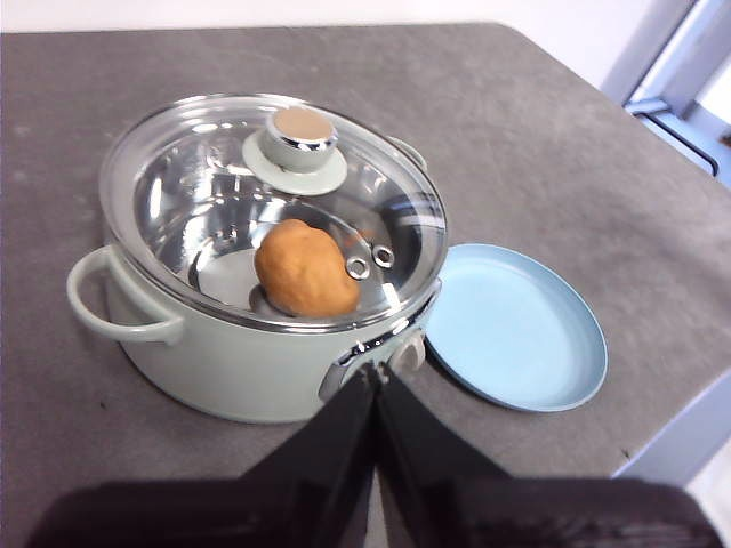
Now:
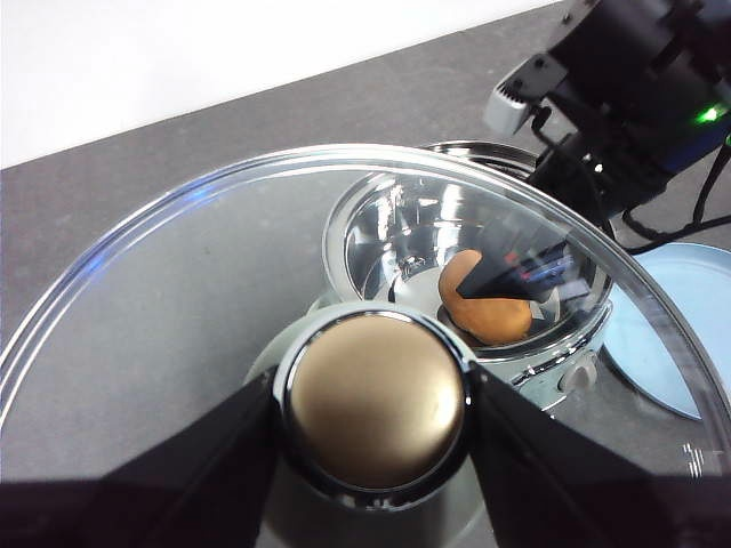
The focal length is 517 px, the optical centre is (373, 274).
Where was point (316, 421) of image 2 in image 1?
moved
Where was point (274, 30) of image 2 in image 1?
out of view
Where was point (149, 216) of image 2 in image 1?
out of view
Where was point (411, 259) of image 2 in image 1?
[220, 234]
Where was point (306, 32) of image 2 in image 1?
out of view
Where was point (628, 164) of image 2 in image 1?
moved
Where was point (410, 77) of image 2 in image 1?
[227, 55]
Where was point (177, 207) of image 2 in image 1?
out of view
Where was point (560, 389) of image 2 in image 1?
hidden
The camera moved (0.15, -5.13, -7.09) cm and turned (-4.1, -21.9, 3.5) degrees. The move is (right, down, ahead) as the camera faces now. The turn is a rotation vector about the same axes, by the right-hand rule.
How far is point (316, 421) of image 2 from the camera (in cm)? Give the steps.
In image 1: it moved, so can't triangulate
Depth by eye ≈ 10.3 cm
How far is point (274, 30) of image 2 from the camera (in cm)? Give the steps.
In image 1: out of view, so can't triangulate
Depth by eye ≈ 76.2 cm
